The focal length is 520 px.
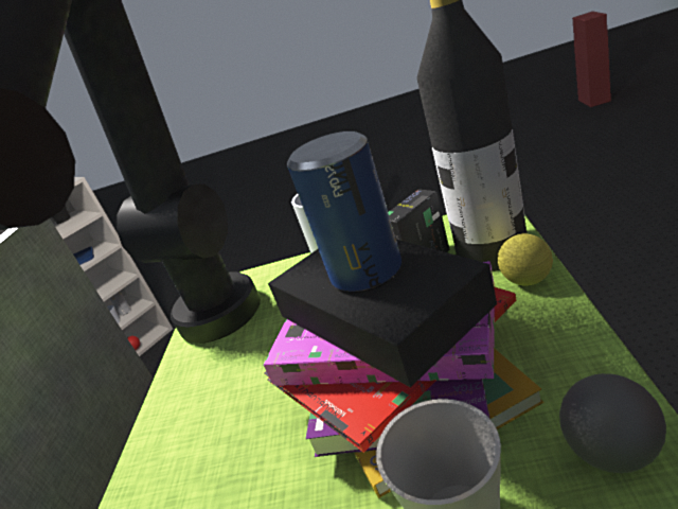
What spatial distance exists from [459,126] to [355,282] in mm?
215

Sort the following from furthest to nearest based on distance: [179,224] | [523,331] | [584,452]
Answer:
[179,224]
[523,331]
[584,452]

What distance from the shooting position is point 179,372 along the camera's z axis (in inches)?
24.85

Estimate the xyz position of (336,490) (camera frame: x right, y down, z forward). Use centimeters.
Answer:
(-0.2, 19.4, 42.4)

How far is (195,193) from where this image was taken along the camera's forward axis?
614 millimetres

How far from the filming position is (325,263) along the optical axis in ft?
1.441

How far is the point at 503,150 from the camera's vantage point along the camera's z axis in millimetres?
547

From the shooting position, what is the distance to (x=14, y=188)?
33.4 centimetres

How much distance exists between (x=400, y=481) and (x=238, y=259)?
8.447 feet

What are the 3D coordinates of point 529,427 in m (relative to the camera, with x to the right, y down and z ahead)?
(0.155, 0.141, 0.420)

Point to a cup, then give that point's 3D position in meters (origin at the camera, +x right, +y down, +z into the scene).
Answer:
(442,457), at (0.077, 0.151, 0.383)

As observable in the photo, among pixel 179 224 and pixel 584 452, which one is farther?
pixel 179 224

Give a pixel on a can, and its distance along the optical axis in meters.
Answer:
(346, 210), 0.396 meters

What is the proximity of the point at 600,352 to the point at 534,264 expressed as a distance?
0.368ft

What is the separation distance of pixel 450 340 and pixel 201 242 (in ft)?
1.115

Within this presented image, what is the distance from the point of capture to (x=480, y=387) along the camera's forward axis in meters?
0.417

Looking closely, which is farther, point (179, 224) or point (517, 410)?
point (179, 224)

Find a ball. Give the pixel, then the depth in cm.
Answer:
[612,423], 33.6 cm

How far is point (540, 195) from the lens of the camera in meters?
2.454

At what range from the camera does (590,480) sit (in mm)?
368
